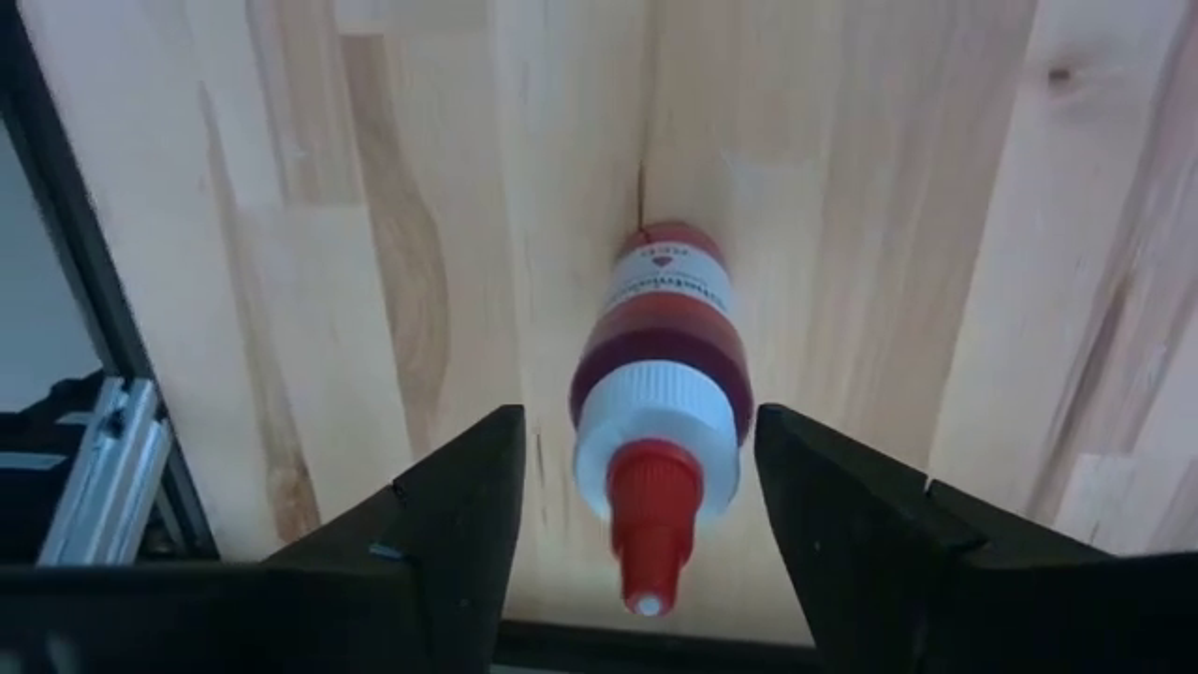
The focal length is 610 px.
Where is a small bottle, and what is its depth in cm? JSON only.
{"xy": [659, 386], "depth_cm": 9.7}
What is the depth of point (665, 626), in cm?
24.5
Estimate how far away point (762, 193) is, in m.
0.170
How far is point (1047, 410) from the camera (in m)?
0.184
